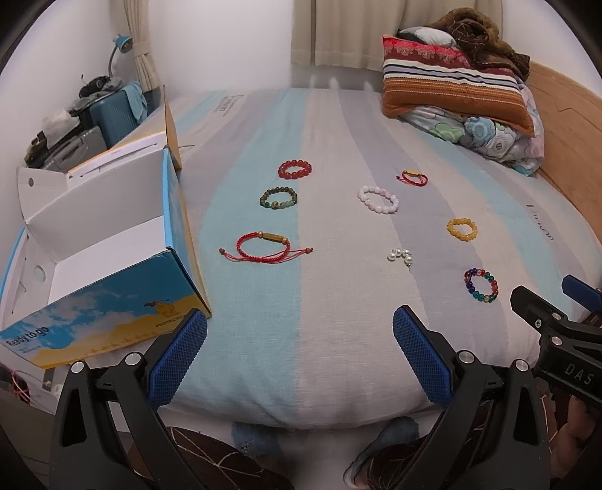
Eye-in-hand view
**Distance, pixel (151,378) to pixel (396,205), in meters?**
about 0.393 m

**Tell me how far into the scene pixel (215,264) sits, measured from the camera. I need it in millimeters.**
about 293 mm

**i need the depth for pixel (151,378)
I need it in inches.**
about 2.2 in

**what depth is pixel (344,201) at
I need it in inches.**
about 15.1 in

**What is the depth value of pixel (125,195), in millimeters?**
about 296 mm

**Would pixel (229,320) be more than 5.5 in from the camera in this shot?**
yep

